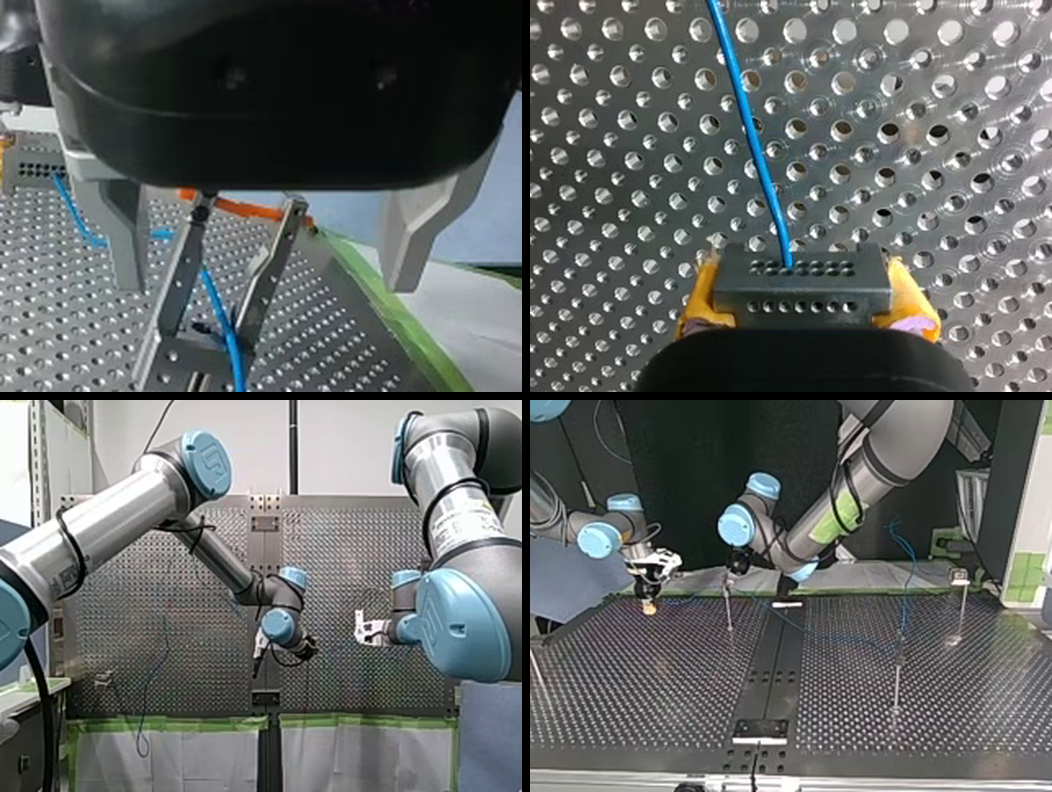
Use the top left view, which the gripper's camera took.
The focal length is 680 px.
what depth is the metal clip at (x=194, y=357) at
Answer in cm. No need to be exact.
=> Its depth is about 18 cm.
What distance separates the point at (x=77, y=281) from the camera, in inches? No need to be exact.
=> Looks like 18 in.
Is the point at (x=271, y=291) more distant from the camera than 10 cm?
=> yes
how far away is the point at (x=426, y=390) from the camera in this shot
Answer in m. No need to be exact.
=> 0.49 m.
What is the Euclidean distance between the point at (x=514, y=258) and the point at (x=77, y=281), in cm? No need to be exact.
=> My estimate is 65 cm.
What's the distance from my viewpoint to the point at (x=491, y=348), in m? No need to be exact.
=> 0.63 m.
